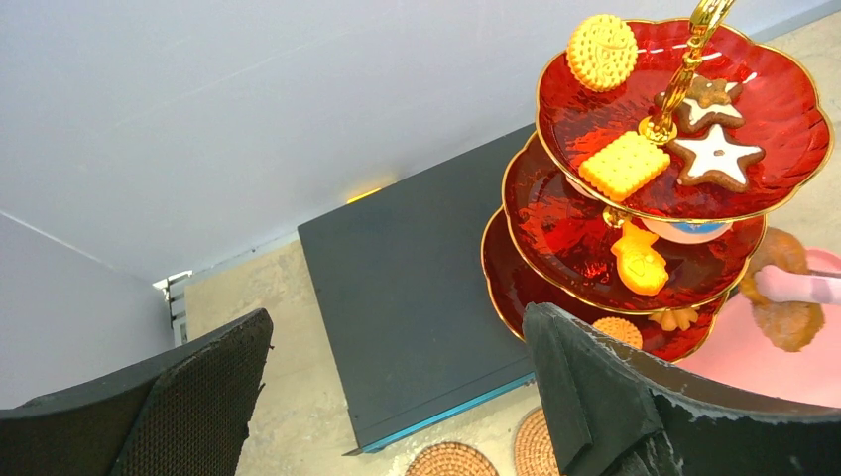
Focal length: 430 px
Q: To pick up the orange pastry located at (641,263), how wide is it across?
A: About 3.3 centimetres.
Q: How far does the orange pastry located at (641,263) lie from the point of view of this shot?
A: About 32.7 centimetres.
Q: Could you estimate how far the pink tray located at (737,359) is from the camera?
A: Its depth is about 43.6 centimetres.
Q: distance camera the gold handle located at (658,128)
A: Roughly 26.0 centimetres from the viewpoint.
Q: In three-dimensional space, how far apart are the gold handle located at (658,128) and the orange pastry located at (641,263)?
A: Approximately 11.1 centimetres.
